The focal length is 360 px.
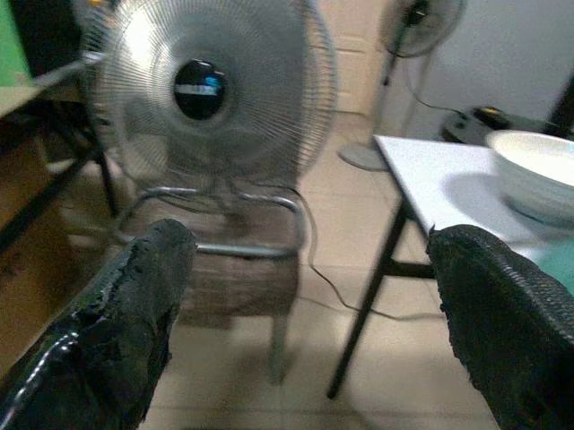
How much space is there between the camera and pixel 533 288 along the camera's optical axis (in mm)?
65

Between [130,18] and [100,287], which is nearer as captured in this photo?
[100,287]

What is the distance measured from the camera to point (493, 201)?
1.400 ft

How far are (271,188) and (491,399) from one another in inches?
28.20

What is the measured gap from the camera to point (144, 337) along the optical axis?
0.227ft

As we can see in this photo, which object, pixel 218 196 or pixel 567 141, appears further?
pixel 218 196

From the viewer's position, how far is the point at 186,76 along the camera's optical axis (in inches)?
23.17

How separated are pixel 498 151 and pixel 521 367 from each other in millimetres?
412

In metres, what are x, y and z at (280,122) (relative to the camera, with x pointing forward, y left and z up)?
(0.637, 0.012, 0.156)

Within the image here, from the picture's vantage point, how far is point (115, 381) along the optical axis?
6.2cm

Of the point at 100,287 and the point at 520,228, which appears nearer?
the point at 100,287

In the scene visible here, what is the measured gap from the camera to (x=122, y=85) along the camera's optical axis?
61.3 cm

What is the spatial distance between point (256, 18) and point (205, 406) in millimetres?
802

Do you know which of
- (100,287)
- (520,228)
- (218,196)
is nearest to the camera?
(100,287)

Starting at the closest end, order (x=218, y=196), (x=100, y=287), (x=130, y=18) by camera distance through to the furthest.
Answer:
(x=100, y=287)
(x=130, y=18)
(x=218, y=196)

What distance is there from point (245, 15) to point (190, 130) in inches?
8.12

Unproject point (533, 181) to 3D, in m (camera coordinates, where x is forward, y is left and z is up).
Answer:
(0.373, -0.254, 0.031)

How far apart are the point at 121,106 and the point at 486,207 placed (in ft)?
1.947

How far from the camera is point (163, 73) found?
23.41 inches

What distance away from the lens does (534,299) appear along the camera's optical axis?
0.063m

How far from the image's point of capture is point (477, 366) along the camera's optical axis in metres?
0.078

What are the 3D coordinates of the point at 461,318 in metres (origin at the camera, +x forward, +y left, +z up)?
(0.084, -0.040, -0.025)

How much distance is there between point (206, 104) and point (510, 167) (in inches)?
17.87
